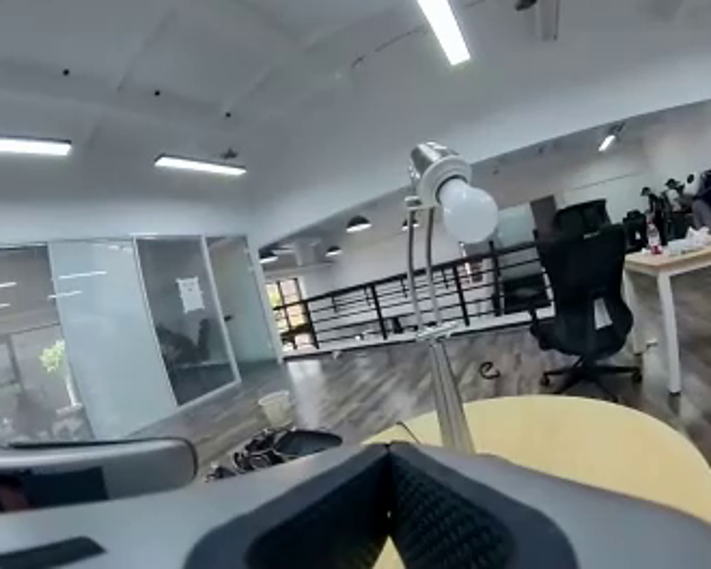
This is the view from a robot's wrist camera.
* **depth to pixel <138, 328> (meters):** 3.81
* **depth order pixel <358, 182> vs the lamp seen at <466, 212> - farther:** pixel <358, 182>
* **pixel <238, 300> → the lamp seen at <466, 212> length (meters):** 5.49
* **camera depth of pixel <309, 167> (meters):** 4.94
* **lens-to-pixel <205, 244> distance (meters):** 4.89
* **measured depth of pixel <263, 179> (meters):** 5.43
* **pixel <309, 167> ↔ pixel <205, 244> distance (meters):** 2.01
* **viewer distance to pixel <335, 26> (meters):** 2.93
